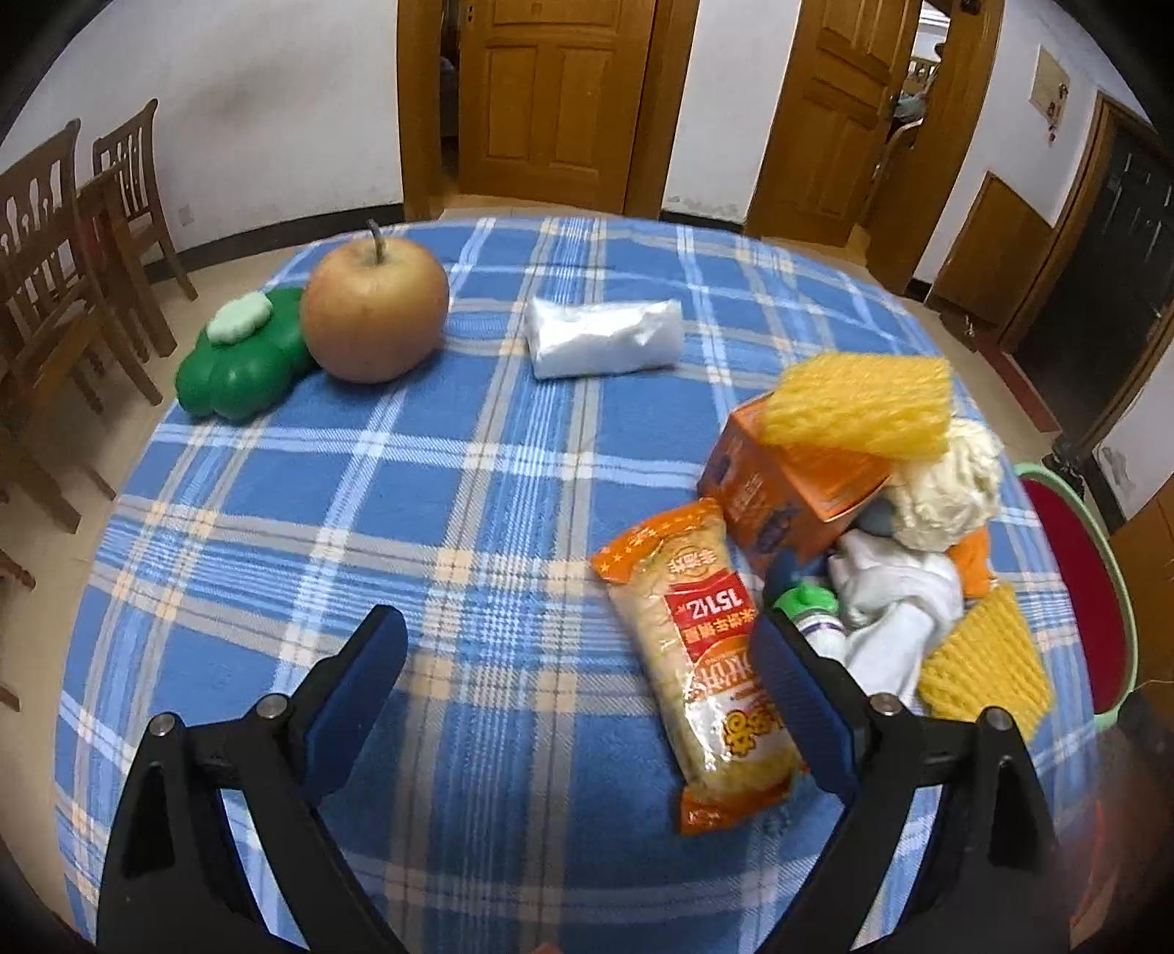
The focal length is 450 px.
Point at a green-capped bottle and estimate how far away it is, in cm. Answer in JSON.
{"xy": [808, 599], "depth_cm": 10.9}
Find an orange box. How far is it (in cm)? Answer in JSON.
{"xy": [786, 492], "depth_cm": 12.7}
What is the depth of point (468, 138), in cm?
150.9
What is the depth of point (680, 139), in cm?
124.1
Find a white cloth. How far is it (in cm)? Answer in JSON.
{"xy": [903, 602], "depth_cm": 10.6}
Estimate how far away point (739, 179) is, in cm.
136.0
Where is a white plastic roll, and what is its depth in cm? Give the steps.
Position in the image: (602, 338)
Opposite edges: (526, 338), (683, 341)
Apparent span = sqrt((683 - 526)**2 + (341 - 338)**2) = 157 px
Real span ~ 7.2 cm
Distance from the camera = focal length * real span / apparent span = 450 * 7.2 / 157 = 20.6 cm
